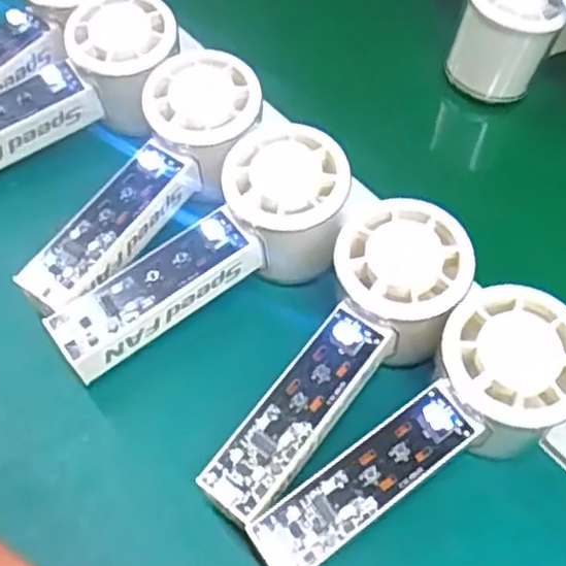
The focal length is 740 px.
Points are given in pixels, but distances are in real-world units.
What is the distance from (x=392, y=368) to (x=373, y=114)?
3.258ft

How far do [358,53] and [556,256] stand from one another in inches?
27.65

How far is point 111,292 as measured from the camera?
0.324m

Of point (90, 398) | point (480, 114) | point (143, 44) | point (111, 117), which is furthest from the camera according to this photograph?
point (480, 114)

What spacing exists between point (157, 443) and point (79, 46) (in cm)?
20.1

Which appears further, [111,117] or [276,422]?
[111,117]

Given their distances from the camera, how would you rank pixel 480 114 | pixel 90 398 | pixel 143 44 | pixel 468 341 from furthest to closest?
pixel 480 114
pixel 143 44
pixel 90 398
pixel 468 341

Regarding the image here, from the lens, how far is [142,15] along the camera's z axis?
37.3cm

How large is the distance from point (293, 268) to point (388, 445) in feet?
0.347

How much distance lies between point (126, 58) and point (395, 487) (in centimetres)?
23.3

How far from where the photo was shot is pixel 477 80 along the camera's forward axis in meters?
0.455

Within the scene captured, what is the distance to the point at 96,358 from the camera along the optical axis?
0.322 metres

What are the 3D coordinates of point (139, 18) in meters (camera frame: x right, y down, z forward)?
(-0.073, -0.135, 0.373)

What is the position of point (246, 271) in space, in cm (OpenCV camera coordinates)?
(-1.7, -0.5, 34.8)

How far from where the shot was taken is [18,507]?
30.3 centimetres

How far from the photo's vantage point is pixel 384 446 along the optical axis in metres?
0.290

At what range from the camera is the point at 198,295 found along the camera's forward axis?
334 millimetres

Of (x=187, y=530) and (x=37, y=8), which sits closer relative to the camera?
(x=187, y=530)

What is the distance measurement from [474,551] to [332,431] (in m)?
0.074

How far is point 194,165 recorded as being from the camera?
35.3 centimetres

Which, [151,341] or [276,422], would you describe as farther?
[151,341]

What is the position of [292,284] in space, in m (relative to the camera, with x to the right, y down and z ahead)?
(0.004, 0.000, 0.365)

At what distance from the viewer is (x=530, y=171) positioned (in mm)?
545
